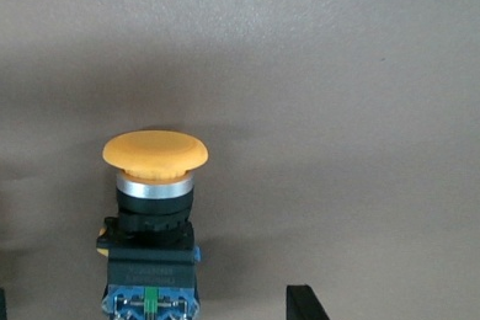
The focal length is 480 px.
Is the gripper's aim off the yellow button @ (145, 154) by no more than 0.03 meters? Write 1 for yes and 0 for no. Answer: 0
The yellow button @ (145, 154): still ahead of the fingertips after they advance 0.04 meters in the direction they face? Write 1 for yes and 0 for no. Answer: 0
